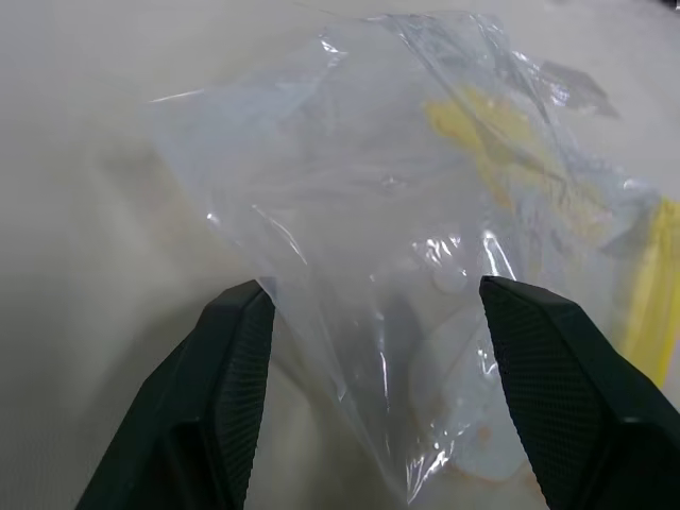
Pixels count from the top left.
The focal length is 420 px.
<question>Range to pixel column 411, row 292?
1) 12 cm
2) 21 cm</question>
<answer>1) 12 cm</answer>
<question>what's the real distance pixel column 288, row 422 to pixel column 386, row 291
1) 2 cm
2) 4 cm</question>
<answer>2) 4 cm</answer>
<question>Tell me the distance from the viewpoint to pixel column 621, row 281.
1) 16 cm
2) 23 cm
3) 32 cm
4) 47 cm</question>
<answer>1) 16 cm</answer>
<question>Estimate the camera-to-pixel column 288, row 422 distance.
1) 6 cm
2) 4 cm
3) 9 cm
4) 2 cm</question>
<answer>3) 9 cm</answer>
